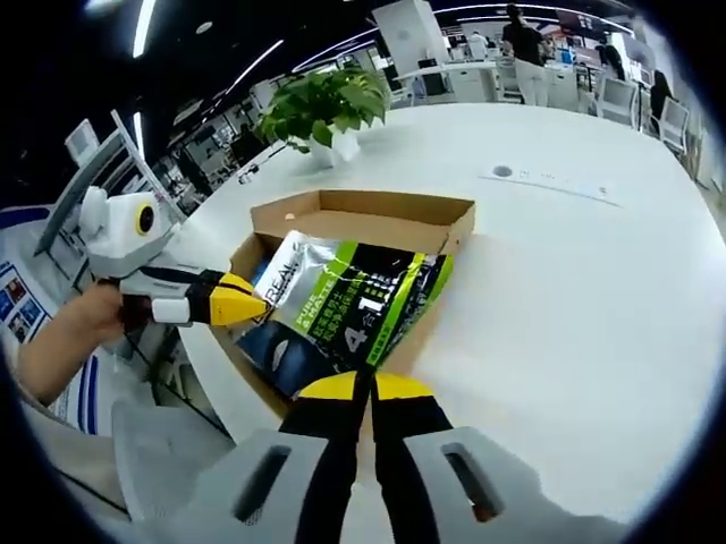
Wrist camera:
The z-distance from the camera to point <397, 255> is 15.3 centimeters.
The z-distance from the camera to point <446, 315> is 24.9 centimeters.
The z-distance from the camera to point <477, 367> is 19.9 centimeters.
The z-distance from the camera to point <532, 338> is 19.0 centimeters.
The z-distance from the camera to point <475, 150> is 45.4 centimeters.
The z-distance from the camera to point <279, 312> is 17.5 centimeters.
